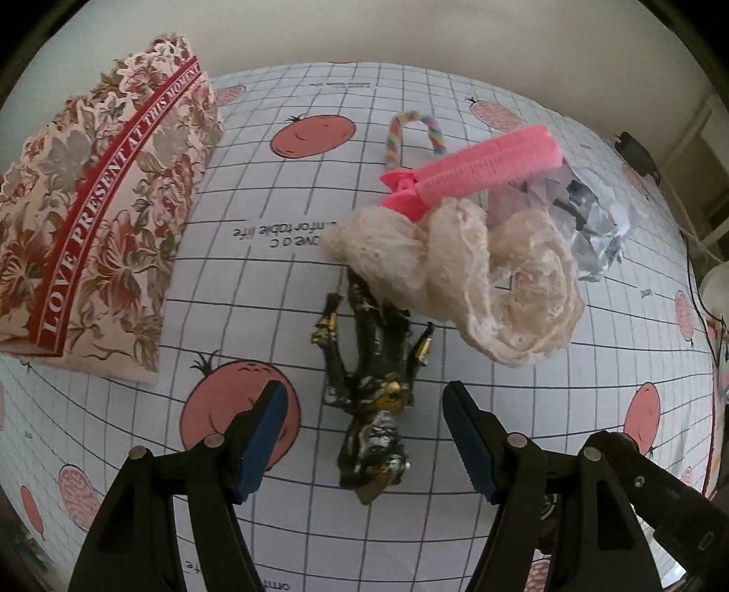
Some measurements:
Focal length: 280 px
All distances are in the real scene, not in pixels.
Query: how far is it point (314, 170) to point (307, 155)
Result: 2.0 cm
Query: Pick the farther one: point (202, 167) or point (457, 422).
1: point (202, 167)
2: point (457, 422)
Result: 1
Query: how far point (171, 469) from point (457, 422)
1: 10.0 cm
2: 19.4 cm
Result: 1
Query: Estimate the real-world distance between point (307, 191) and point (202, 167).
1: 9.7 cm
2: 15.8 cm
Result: 1
